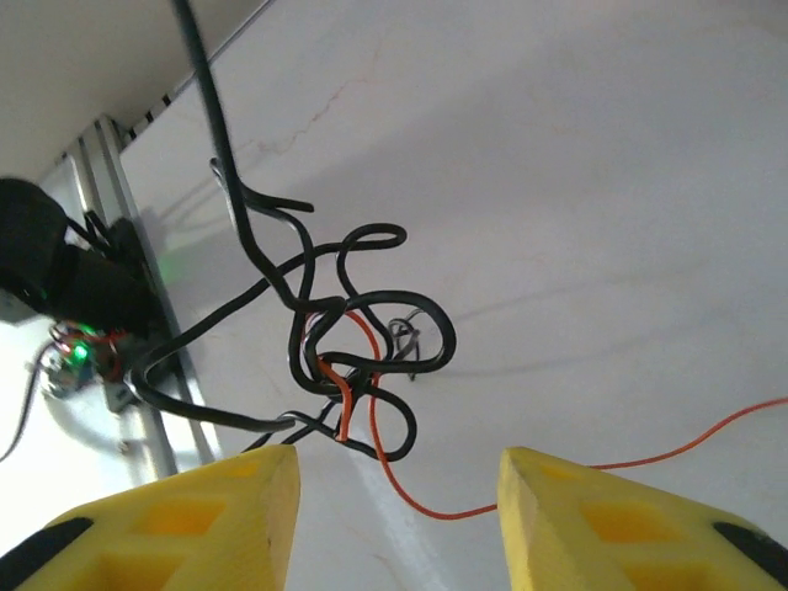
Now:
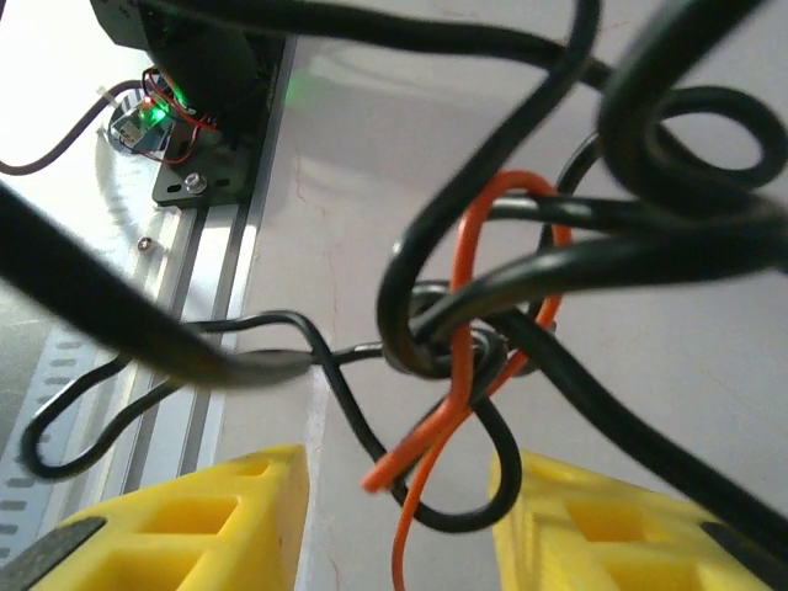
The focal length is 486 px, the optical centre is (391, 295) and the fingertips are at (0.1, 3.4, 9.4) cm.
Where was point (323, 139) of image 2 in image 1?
[205, 288]
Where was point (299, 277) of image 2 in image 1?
[243, 390]
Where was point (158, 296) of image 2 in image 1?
[155, 474]
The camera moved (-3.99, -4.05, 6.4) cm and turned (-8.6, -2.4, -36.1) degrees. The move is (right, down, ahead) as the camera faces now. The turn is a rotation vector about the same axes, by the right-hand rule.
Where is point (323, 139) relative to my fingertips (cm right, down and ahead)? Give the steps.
Match in image 1: (205, 288)
Lens distortion: small
Without the rotation = (205, 288) rotated by (8.6, 2.4, 36.1) degrees = (284, 115)
Disparity in x = 284 - 323 = -39 px
Pixels from centre = 284 - 391 = -107 px
Depth = (focal length * move right - pixels from centre * move ahead) / disparity = (486 * (-3.99) - (-107) * 6.4) / (-39) = (-1939.14 - (-684.8)) / (-39) = -1254.34 / (-39) = 32.2 cm
Right of the camera = (x - centre x) * depth / focal length = (323 - 391) * 32.2 / 486 = -4.5 cm
Down from the camera = (y - centre y) * depth / focal length = (139 - 295) * 32.2 / 486 = -10.3 cm
From the fingertips = (right, down, depth) - fingertips = (-4.5, -10.3, 32.2) - (0.1, 3.4, 9.4) = (-4.6, -13.7, 22.8) cm
Would the fingertips close on that exact spot? no
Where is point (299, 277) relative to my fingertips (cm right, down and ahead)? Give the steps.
Match in image 1: (243, 390)
Lens distortion: small
Without the rotation = (243, 390) rotated by (8.6, 2.4, 36.1) degrees = (259, 223)
Disparity in y = 223 - 277 = -54 px
Pixels from centre = 223 - 295 = -72 px
Depth = (focal length * move down - pixels from centre * move ahead) / disparity = (486 * (-4.05) - (-72) * 6.4) / (-54) = (-1968.3 - (-460.8)) / (-54) = -1507.5 / (-54) = 27.9 cm
Right of the camera = (x - centre x) * depth / focal length = (299 - 391) * 27.9 / 486 = -5.3 cm
Down from the camera = (y - centre y) * depth / focal length = (277 - 295) * 27.9 / 486 = -1.0 cm
From the fingertips = (right, down, depth) - fingertips = (-5.3, -1.0, 27.9) - (0.1, 3.4, 9.4) = (-5.4, -4.4, 18.5) cm
Would the fingertips close on that exact spot? no
